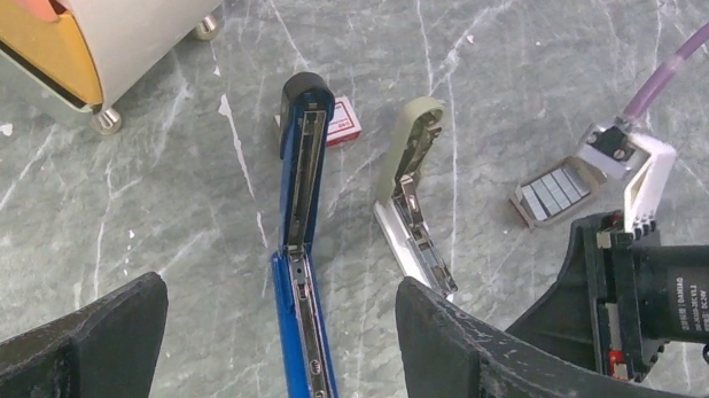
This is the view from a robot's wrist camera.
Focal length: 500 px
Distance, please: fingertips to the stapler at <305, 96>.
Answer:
The gap is 15.8 cm.
